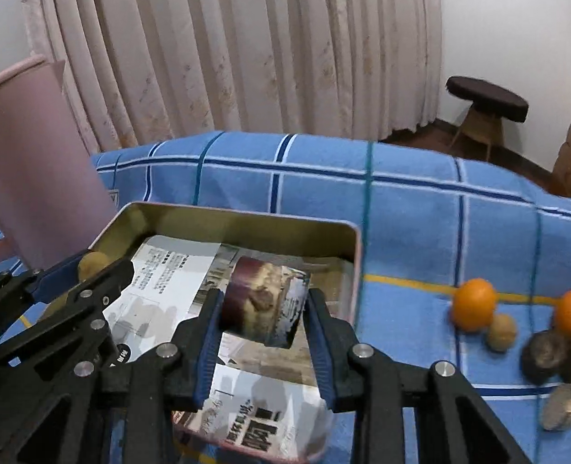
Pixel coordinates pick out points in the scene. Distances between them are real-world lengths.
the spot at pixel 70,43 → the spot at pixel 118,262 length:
30 in
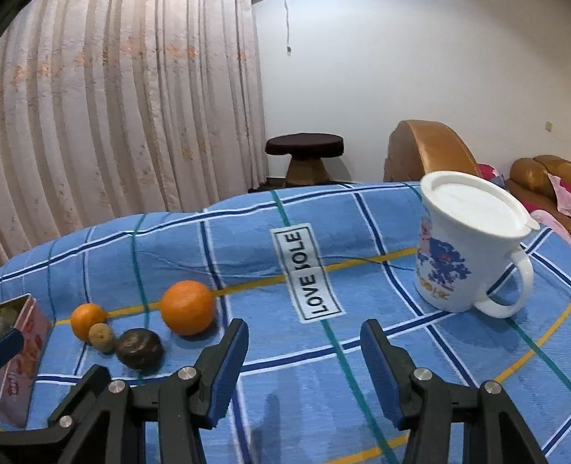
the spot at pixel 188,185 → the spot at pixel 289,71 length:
56 in
